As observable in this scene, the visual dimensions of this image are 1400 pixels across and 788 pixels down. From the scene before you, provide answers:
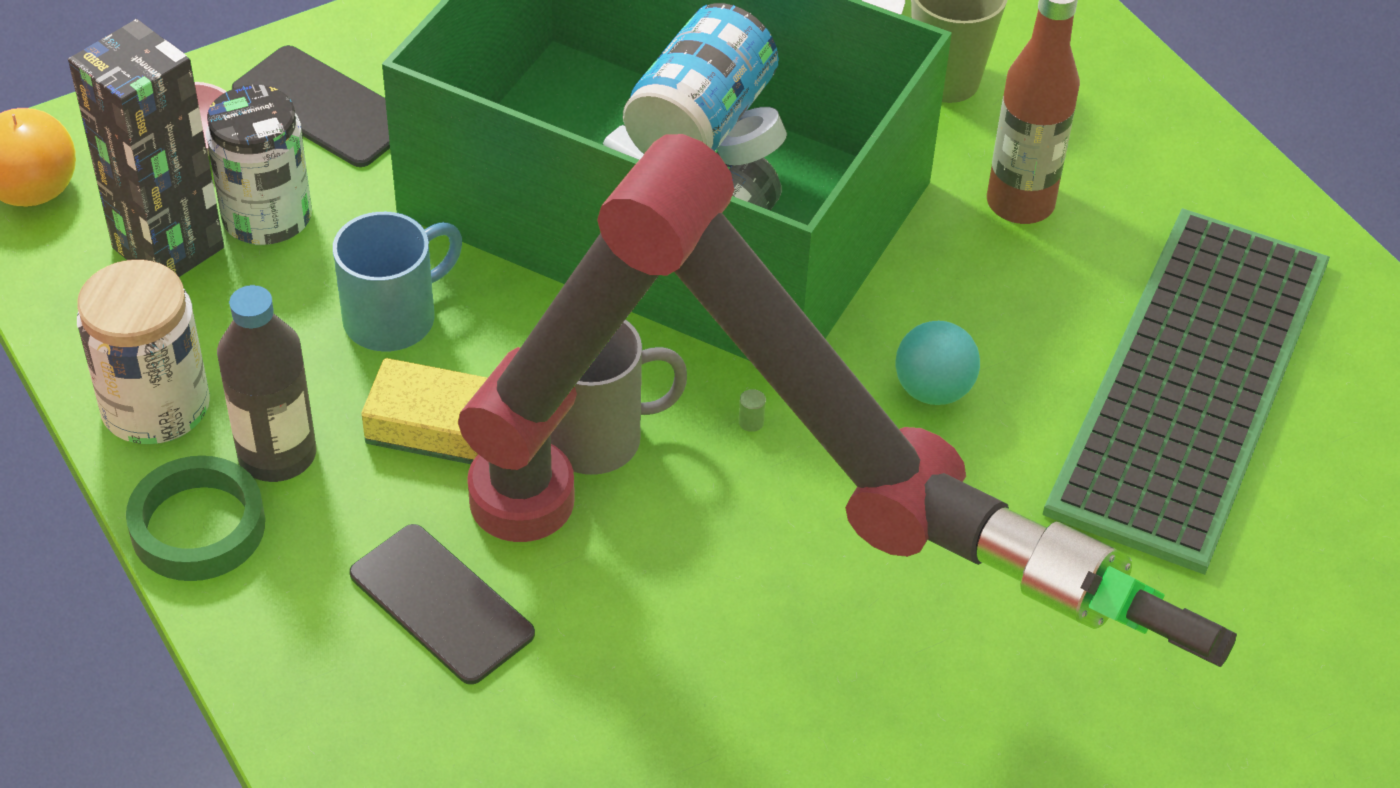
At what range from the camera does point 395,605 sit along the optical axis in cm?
172.1

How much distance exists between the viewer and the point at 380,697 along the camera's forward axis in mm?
1679

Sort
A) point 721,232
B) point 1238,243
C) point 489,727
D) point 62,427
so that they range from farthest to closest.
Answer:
point 1238,243 → point 62,427 → point 489,727 → point 721,232

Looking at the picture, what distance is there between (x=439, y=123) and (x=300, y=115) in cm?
22.8

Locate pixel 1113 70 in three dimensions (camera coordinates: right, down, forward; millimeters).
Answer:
(377, -295, 2136)

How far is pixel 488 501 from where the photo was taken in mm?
1752

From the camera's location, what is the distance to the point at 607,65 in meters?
2.116

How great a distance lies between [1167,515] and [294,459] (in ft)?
2.187

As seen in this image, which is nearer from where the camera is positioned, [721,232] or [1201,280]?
[721,232]

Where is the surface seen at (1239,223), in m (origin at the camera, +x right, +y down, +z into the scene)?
(0.463, -0.146, 2.013)

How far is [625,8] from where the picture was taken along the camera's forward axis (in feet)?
6.761

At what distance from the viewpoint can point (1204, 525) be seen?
1779mm

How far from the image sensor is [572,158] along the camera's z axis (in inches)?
71.99

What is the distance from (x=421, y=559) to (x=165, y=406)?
0.766ft

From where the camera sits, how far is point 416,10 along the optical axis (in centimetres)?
216.2

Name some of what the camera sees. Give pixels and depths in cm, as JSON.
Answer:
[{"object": "box", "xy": [148, 148], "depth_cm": 182.1}]

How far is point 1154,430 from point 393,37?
2.579ft

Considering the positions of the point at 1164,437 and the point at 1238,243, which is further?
the point at 1238,243
